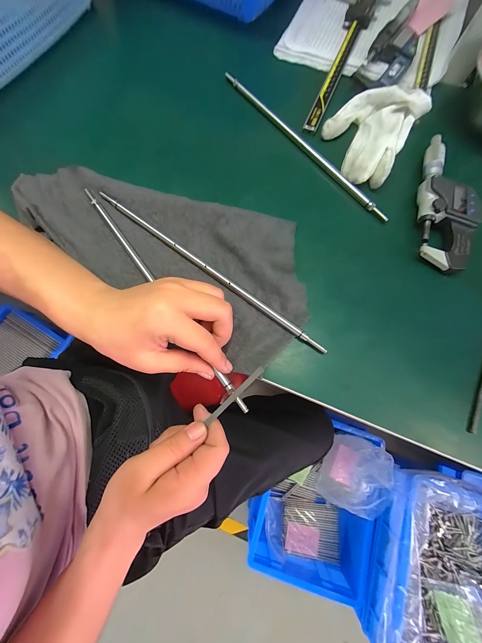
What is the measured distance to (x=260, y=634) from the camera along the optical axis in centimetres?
100.6

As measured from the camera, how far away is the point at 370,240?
0.247 metres

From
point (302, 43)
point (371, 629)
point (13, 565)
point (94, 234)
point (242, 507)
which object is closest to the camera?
point (13, 565)

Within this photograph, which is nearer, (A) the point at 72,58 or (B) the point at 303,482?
(A) the point at 72,58

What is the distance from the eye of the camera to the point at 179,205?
23.7 centimetres

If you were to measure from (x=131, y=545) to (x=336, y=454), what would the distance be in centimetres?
63.5

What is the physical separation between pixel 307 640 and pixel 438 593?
0.948m

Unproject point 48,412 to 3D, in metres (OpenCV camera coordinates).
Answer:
(-0.217, 0.102, 0.262)

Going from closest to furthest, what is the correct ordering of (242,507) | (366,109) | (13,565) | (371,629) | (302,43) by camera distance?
1. (13,565)
2. (366,109)
3. (302,43)
4. (371,629)
5. (242,507)

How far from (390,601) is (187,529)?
0.498m

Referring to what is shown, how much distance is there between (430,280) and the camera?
8.92 inches

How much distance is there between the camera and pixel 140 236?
24.4cm

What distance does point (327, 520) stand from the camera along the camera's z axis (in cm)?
67.2

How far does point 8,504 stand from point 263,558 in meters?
0.681

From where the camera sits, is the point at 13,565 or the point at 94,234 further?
the point at 94,234

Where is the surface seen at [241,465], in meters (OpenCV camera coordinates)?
(0.001, 0.234, 0.376)

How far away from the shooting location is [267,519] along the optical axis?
2.193 ft

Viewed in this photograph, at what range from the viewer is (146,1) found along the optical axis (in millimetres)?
365

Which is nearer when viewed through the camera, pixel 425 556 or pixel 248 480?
pixel 248 480

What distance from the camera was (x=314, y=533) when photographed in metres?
0.660

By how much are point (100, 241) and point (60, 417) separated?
0.203 meters

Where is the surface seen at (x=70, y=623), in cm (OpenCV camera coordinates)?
(-12.8, 22.6, 17.4)

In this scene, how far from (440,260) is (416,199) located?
77 mm
